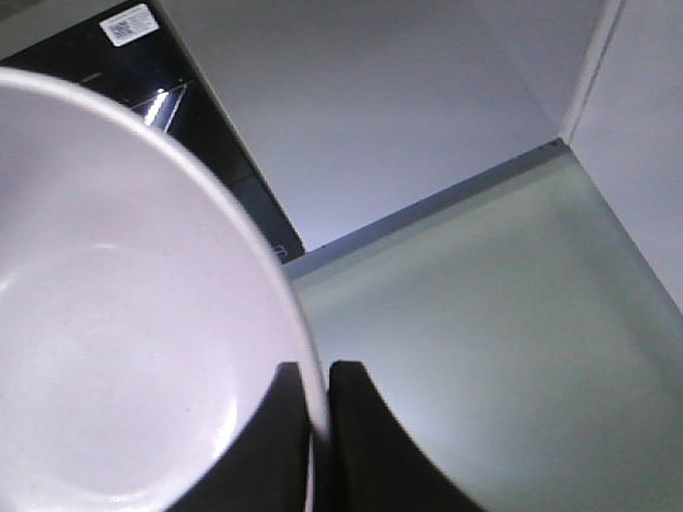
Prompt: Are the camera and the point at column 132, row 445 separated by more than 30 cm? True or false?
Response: False

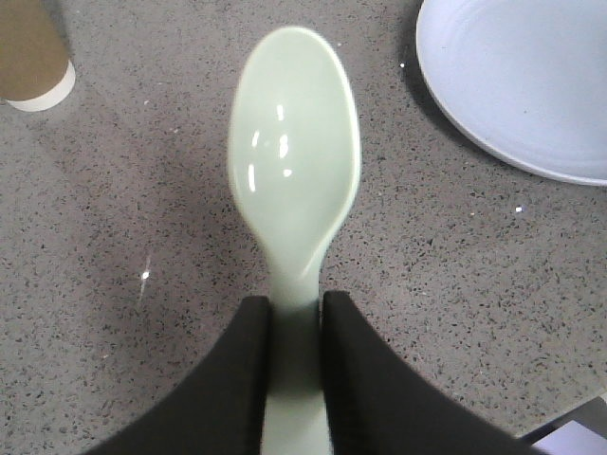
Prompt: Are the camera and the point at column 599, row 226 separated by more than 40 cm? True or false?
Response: False

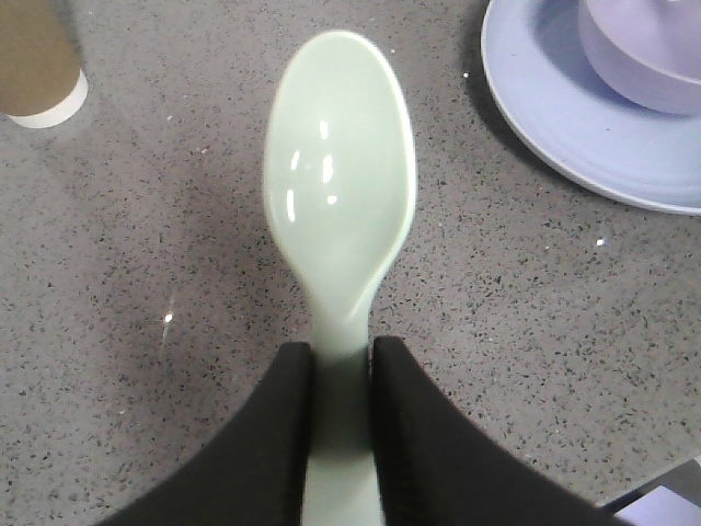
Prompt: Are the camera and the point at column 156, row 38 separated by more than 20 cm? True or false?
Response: True

